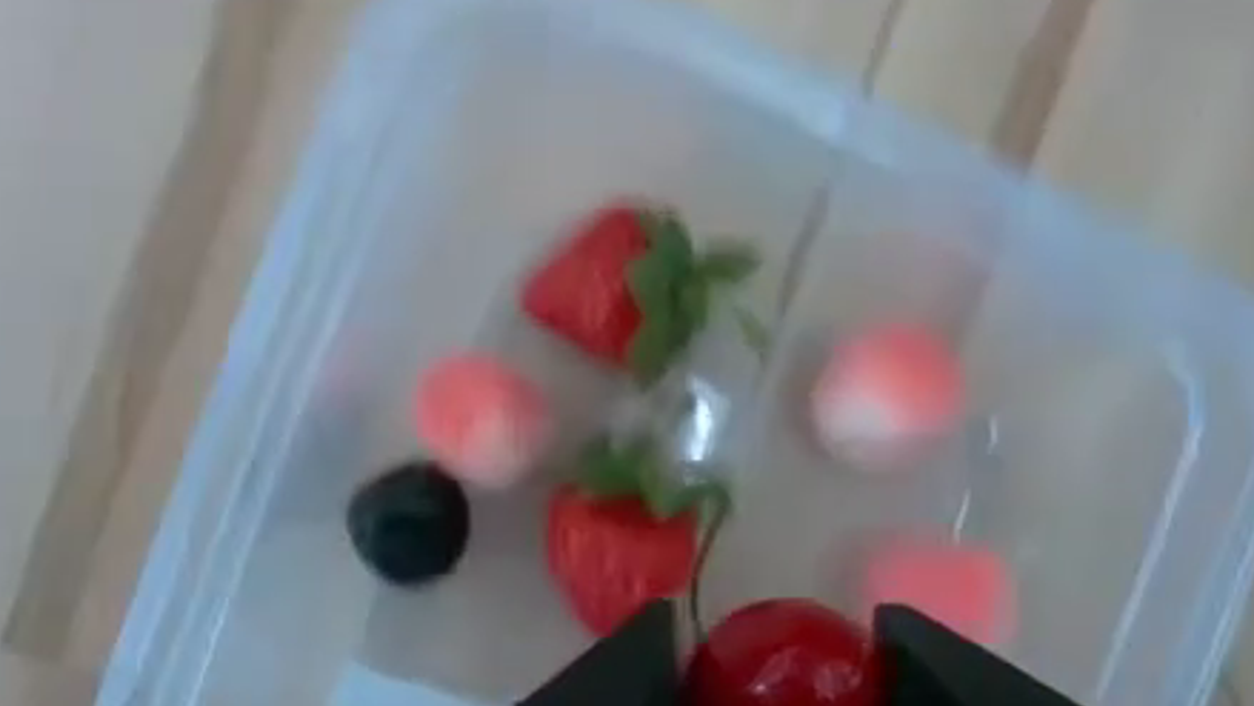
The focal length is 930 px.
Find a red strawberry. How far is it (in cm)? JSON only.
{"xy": [618, 553], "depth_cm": 18.1}
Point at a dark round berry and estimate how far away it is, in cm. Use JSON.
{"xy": [409, 510], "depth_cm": 18.2}
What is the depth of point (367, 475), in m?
0.203
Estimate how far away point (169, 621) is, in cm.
19.7
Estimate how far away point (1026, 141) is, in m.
0.226
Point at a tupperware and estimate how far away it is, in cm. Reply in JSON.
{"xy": [544, 90], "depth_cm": 20.4}
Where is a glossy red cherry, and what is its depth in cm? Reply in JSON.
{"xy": [784, 695], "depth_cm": 8.9}
